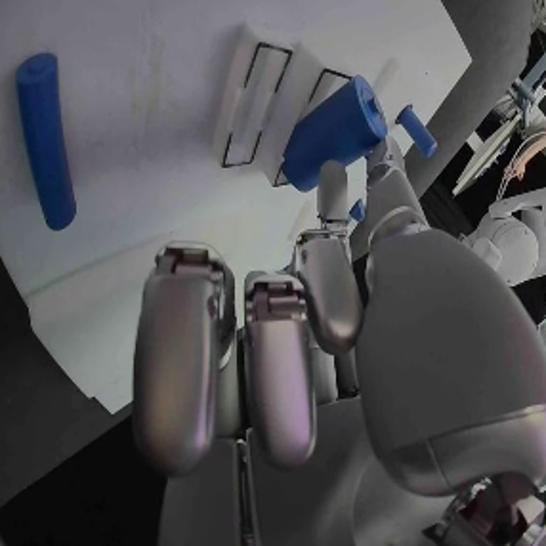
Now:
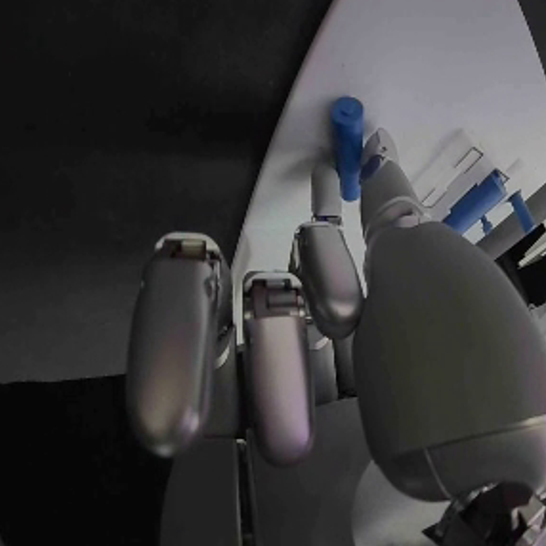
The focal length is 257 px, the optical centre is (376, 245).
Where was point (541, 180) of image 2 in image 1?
[444, 90]
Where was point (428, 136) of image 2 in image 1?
[184, 58]
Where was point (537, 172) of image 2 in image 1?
[431, 78]
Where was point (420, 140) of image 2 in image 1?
[175, 69]
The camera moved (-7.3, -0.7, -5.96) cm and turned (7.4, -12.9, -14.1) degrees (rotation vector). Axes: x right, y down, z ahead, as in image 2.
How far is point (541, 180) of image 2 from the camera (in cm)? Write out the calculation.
Same point in image 1: (444, 90)
Lens distortion: too large to triangulate
Depth ≈ 33.0 cm
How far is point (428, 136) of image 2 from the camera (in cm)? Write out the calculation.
Same point in image 1: (184, 58)
Lens distortion: too large to triangulate
Depth ≈ 15.3 cm
